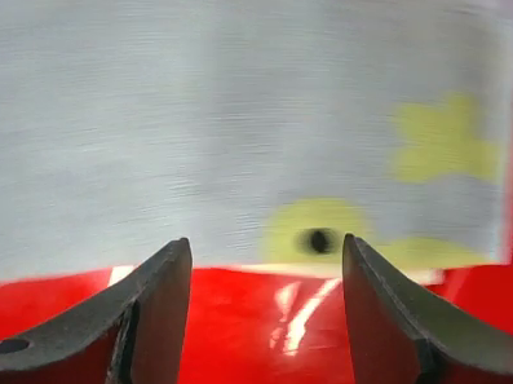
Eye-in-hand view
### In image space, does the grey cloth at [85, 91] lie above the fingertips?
yes

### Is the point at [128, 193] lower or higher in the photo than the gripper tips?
higher

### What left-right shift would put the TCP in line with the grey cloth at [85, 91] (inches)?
left: 2.5 inches

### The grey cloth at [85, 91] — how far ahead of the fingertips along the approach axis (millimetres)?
59 millimetres

